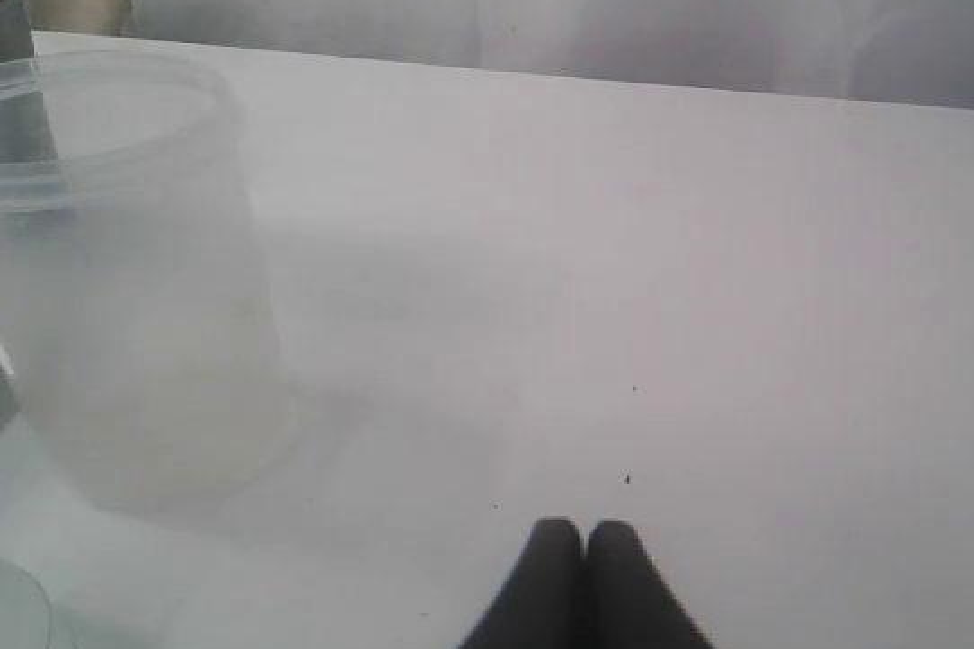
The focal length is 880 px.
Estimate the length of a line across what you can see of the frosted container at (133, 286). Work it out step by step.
Real span ≈ 15.6 cm
Opposite edges: (82, 55), (177, 501)
Span in pixels = √((177 − 82)² + (501 − 55)²) = 456 px
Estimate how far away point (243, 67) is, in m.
0.727
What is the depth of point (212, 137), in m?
0.264
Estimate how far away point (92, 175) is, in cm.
23.9
